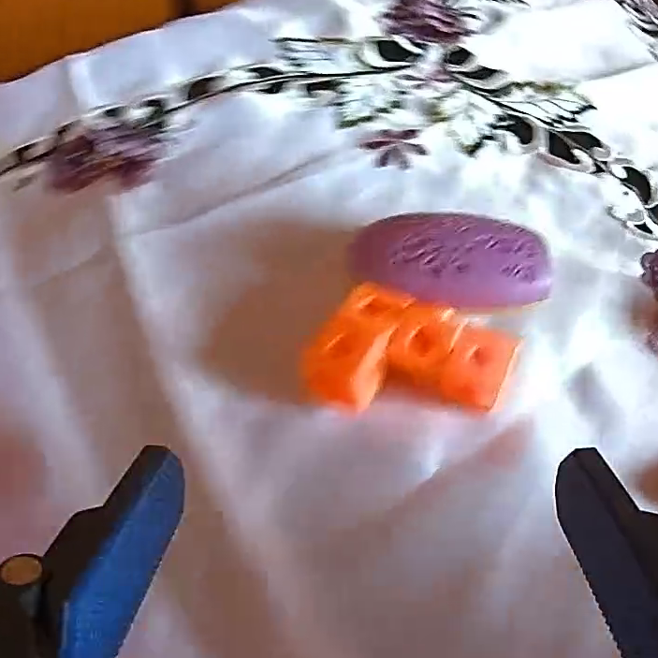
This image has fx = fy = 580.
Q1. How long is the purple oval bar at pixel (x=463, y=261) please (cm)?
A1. Best guess, 7 cm.

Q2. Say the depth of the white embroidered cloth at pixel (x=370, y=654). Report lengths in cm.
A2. The camera is 14 cm from the white embroidered cloth at pixel (x=370, y=654).

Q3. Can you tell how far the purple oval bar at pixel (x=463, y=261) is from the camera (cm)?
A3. Roughly 20 cm from the viewpoint.

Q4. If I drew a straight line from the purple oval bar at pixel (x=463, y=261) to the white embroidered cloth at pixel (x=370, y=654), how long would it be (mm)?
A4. Best guess: 131 mm.

